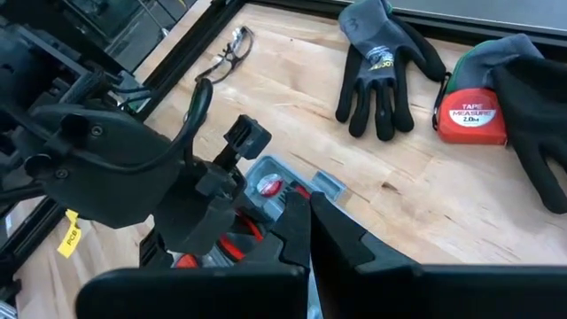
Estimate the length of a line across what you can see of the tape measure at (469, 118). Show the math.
Physical span ≈ 5.8 cm
Endpoints: (469, 89), (469, 143)
Span in the image = 143 - 89 = 54 px
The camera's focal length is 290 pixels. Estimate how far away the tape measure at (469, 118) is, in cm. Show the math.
Depth = focal length × physical span / span in the image = 290 × 5.8 / 54 = 31.1 cm
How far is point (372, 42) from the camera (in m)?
0.390
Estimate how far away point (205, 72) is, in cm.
55.9
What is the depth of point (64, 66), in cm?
19.4
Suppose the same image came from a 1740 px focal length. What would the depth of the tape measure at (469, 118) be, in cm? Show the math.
Depth = focal length × physical span / span in the image = 1740 × 5.8 / 54 = 186.9 cm
